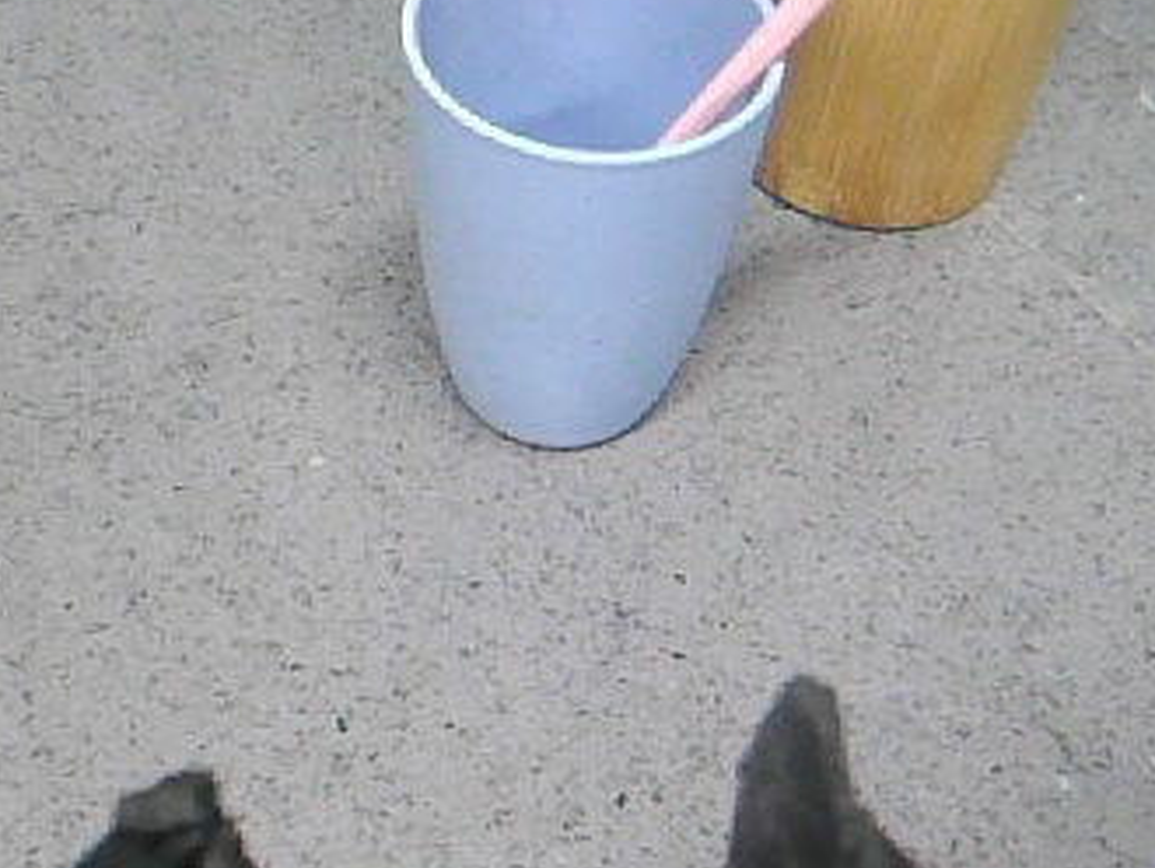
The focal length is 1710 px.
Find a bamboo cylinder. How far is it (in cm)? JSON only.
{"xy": [911, 82], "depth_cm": 43.3}
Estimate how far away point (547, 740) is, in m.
0.372
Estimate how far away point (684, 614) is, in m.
0.394
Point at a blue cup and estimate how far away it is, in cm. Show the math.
Position in the image: (561, 36)
Opposite edges: (414, 191), (752, 168)
Apparent size = sqrt((752 - 414)^2 + (191 - 168)^2) = 339 px
Physical size ≈ 7.1 cm
Depth = focal length * physical size / apparent size = 1710 * 7.1 / 339 = 35.8 cm
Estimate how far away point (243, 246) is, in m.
0.458
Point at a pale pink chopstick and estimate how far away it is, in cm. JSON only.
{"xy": [747, 71], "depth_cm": 34.5}
